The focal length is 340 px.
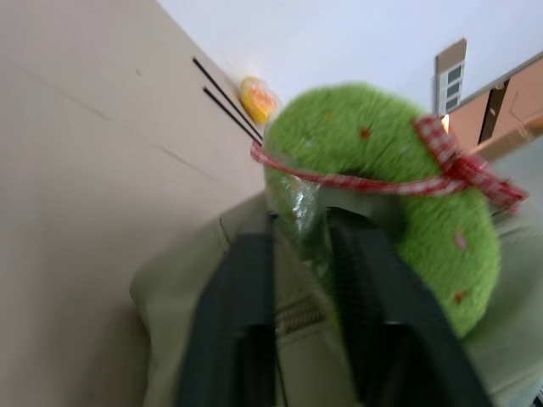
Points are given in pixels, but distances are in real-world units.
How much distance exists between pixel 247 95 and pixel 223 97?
0.338ft

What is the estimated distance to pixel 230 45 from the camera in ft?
2.041

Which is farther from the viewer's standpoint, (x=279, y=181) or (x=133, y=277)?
(x=133, y=277)

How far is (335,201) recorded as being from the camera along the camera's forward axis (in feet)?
0.311

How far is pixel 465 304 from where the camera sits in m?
0.081

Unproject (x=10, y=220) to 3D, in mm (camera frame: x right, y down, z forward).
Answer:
(-95, 6, 120)

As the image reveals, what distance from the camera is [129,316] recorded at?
0.462 ft

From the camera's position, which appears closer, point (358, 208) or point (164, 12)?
point (358, 208)

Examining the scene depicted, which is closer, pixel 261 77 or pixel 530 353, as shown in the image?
pixel 530 353

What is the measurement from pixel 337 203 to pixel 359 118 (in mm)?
25

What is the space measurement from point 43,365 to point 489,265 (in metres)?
0.132

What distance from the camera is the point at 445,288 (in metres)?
0.083

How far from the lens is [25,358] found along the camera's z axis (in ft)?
0.327

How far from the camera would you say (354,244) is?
3.06 inches

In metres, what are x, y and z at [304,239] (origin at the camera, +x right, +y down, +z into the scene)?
(0.009, 0.010, 0.095)

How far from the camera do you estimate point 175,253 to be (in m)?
0.136

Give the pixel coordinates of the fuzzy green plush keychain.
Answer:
[382, 196]

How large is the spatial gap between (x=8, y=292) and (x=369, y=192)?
11.7 cm
